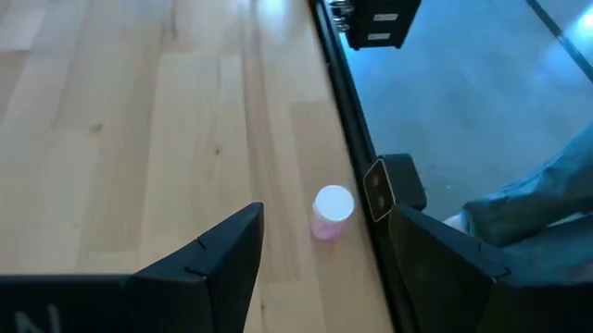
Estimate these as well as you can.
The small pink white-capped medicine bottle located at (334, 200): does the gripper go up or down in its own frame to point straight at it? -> down
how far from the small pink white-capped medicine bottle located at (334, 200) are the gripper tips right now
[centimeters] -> 10.3
